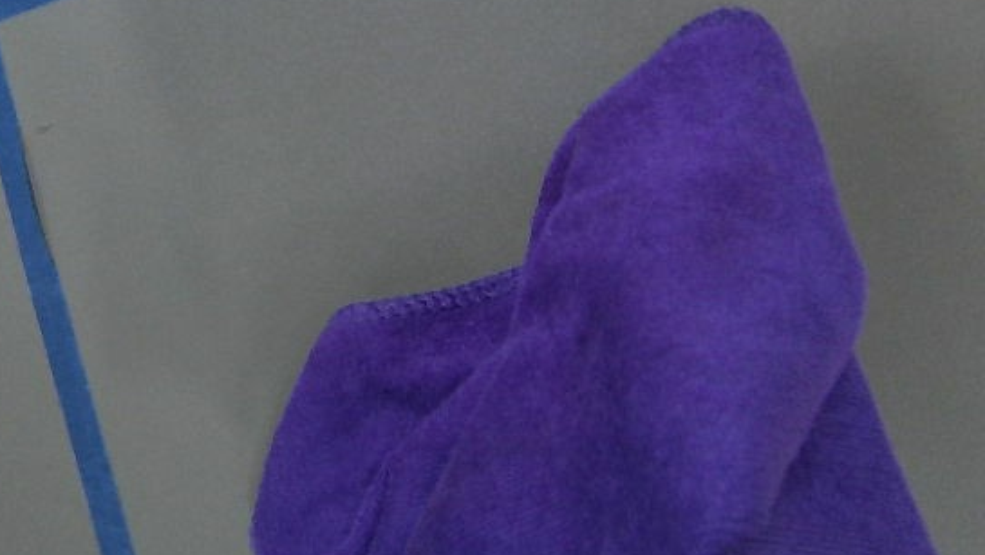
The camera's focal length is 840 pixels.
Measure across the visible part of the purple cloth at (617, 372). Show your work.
Real size ≈ 13.8 cm
Endpoints: (265, 466), (863, 308)
Size in the image = √((863 − 265)² + (466 − 308)²) = 619 px
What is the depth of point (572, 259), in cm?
15.8
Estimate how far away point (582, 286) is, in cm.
15.4
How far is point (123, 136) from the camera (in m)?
0.23
